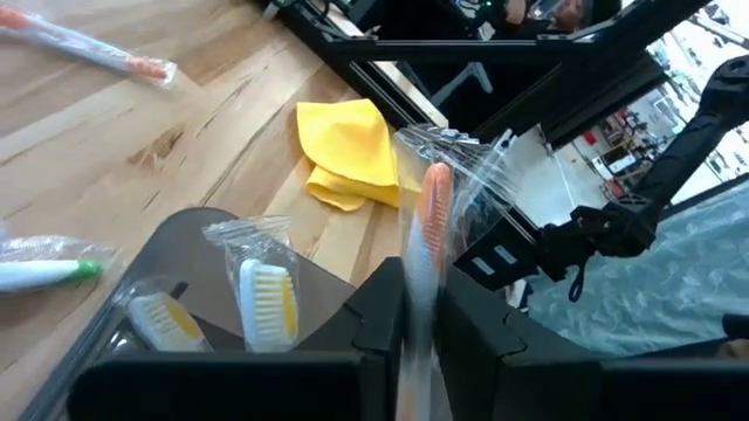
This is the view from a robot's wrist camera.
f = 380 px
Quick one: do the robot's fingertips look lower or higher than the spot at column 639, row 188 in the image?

In the image, the robot's fingertips appear lower than the spot at column 639, row 188.

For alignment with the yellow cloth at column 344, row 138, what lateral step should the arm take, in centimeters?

Roughly 4.3 centimeters left for the yellow cloth at column 344, row 138.

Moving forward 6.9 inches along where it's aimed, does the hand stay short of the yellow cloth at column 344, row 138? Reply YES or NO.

YES

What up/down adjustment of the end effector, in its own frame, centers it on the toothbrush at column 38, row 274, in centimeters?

The up/down offset of the toothbrush at column 38, row 274 from the tool axis, in the tool frame, is 2.8 centimeters down.

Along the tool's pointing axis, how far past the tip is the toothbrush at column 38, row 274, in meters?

0.053 meters more.

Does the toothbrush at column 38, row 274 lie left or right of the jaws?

Left, no doubt.

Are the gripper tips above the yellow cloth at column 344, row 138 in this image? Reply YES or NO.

NO.

